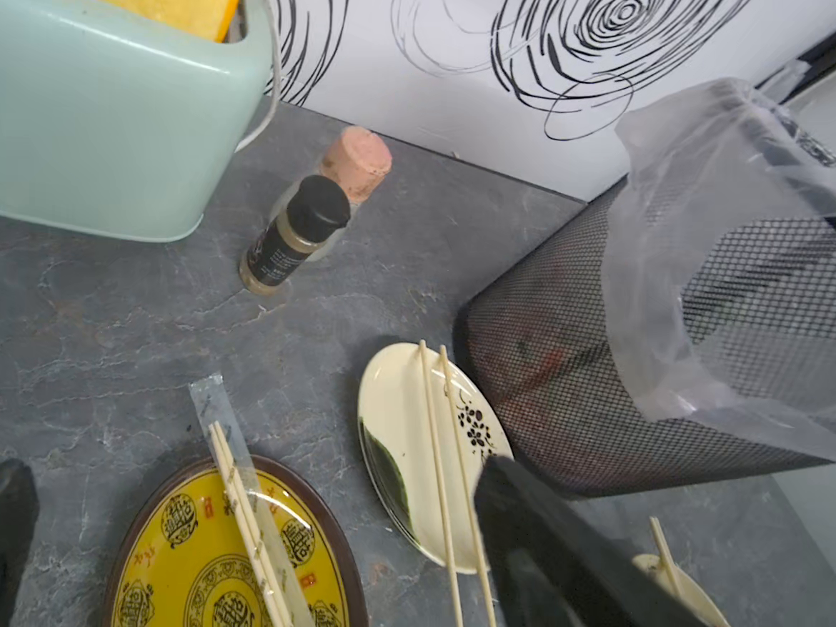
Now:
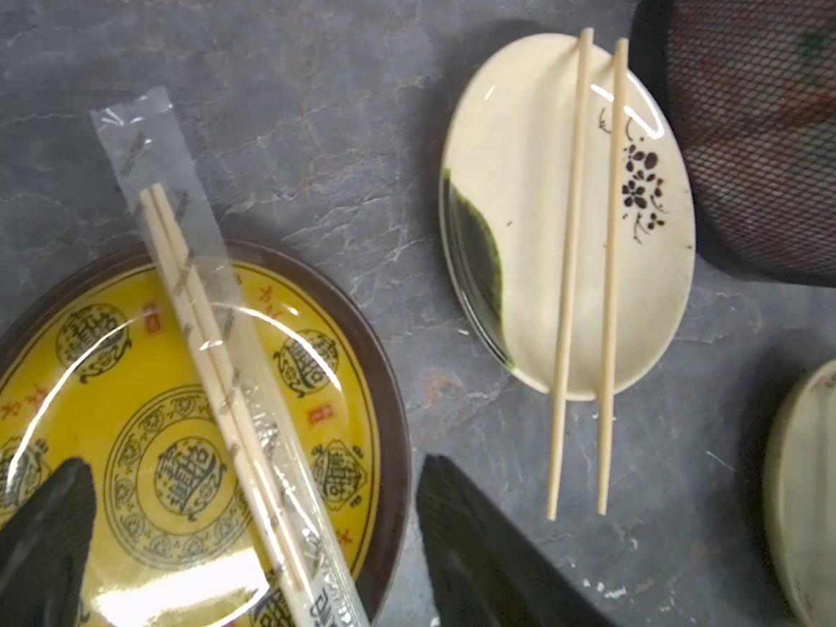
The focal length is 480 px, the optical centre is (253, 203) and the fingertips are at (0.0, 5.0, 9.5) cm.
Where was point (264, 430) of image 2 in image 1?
[279, 573]
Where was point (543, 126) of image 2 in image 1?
[411, 395]
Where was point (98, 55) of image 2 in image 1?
[177, 357]
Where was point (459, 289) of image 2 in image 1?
[382, 497]
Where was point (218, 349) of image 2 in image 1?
[250, 518]
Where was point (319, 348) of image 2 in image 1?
[303, 532]
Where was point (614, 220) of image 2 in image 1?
[463, 453]
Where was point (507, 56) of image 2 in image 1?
[383, 354]
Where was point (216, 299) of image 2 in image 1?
[248, 488]
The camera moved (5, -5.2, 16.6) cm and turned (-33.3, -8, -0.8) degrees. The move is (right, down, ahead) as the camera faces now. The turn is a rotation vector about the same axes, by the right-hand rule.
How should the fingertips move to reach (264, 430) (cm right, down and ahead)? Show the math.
In image 1: (279, 573)
Lens distortion: small, but non-square pixels can throw off triangulation
Estimated depth ≈ 15.2 cm
Right of the camera ≈ 0.3 cm
Down from the camera ≈ 6.7 cm
From the fingertips = (right, down, depth) − fingertips = (0.3, 6.7, 15.2) − (0.0, 5.0, 9.5) = (0.3, 1.7, 5.7) cm
Between the fingers? no
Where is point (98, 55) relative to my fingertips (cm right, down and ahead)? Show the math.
In image 1: (177, 357)
Lens distortion: small
With the camera's turn undone = (177, 357) rotated by (33.3, 8, 0.8) degrees = (247, 69)
Disparity in x = 247 − 98 = 149 px
Pixels from centre = 247 − 253 = -6 px
Depth = (focal length × move right − pixels from centre × move ahead) / disparity = (480 × 5 − (-6) × 16.6) / 149 = (2400 − (-99.6)) / 149 = 2499.6 / 149 = 16.8 cm
Right of the camera ≈ -5.4 cm
Down from the camera ≈ -4.8 cm
From the fingertips = (right, down, depth) − fingertips = (-5.4, -4.8, 16.8) − (0.0, 5.0, 9.5) = (-5.4, -9.8, 7.3) cm
Between the fingers? no
